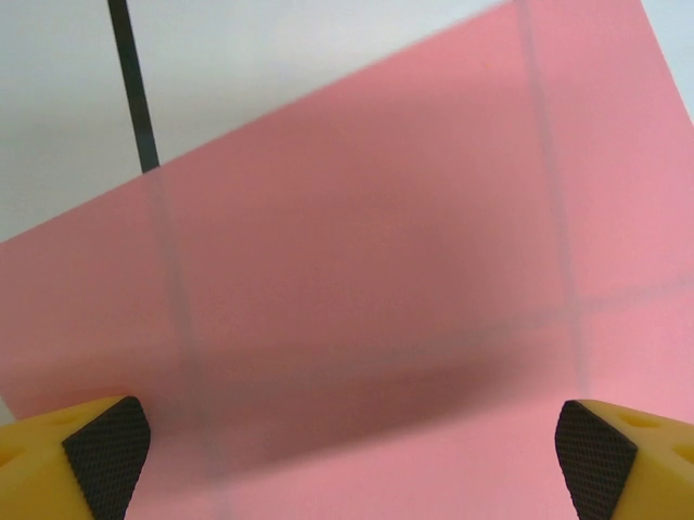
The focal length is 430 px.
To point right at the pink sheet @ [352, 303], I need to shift 0.000 m right and 0.017 m up.
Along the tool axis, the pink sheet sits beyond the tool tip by 0.020 m.
